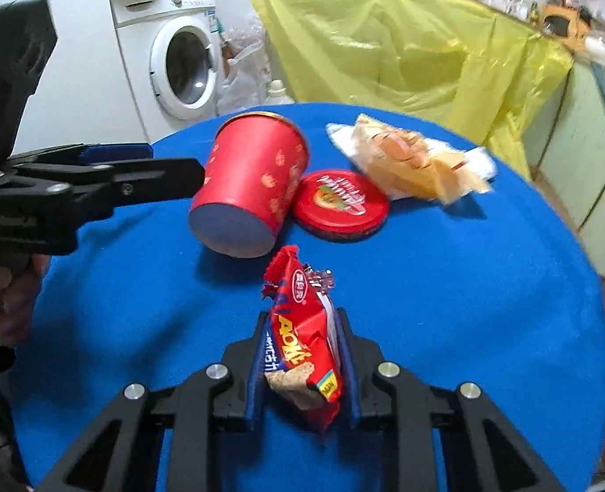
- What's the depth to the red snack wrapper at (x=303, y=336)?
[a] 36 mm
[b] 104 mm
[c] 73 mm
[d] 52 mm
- [b] 104 mm
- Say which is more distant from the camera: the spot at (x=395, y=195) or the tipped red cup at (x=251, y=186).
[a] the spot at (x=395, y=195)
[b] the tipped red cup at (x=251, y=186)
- [a] the spot at (x=395, y=195)
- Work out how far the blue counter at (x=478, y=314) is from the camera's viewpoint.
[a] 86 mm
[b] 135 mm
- [b] 135 mm
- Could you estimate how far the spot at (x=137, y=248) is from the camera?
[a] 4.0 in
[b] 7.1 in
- [b] 7.1 in
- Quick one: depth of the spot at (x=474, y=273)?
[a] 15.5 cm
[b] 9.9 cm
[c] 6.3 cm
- [a] 15.5 cm
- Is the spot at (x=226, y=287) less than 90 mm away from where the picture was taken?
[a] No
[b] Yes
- [a] No
